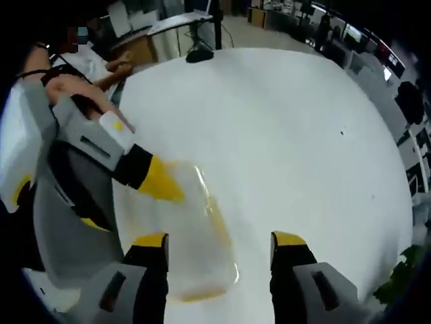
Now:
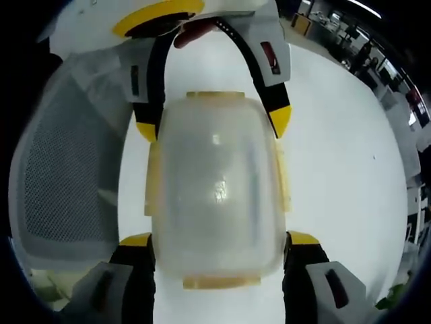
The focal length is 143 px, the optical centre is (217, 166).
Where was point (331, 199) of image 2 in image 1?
[289, 191]
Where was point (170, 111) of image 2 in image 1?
hidden
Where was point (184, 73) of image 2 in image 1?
[142, 118]
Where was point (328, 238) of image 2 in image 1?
[296, 227]
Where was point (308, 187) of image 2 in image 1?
[258, 188]
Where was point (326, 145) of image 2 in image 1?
[275, 143]
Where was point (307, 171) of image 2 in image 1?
[255, 174]
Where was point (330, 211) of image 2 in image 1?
[290, 203]
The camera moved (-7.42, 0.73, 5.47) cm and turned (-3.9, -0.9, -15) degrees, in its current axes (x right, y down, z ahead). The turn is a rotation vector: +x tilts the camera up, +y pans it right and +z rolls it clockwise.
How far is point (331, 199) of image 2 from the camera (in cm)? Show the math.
Same point in image 1: (289, 191)
Lens distortion: too large to triangulate
Depth by eye ≈ 18.1 cm
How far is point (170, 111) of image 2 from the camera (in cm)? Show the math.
Same point in image 1: hidden, so can't triangulate
Depth by eye ≈ 15.1 cm
